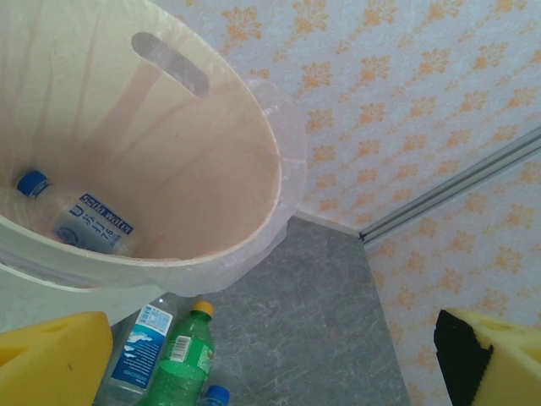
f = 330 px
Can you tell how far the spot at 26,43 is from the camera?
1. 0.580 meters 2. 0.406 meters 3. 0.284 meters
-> 3.
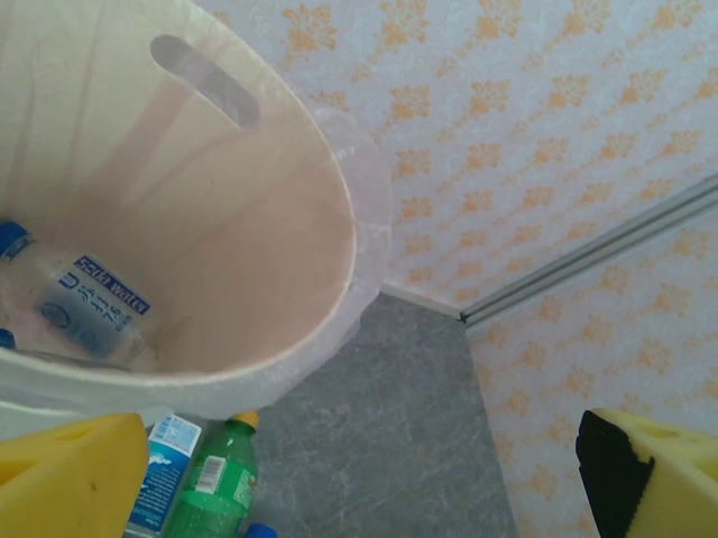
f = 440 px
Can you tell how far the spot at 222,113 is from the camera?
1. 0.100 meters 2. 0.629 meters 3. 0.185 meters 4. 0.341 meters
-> 4.
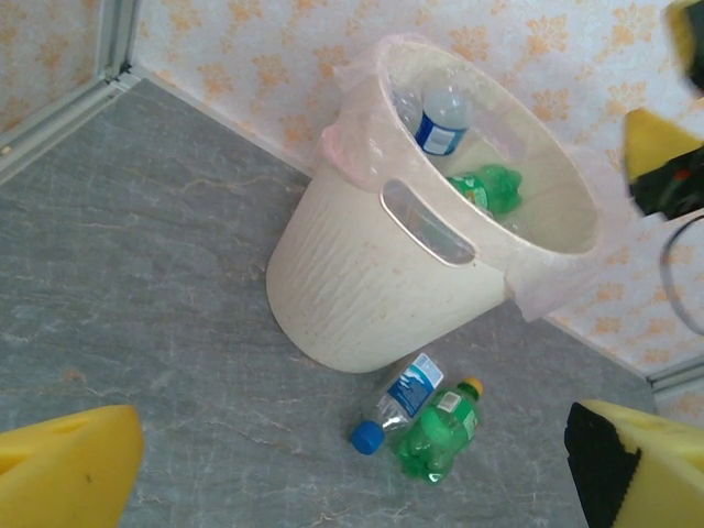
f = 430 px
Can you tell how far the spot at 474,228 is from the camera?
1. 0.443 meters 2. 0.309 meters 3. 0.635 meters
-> 2.
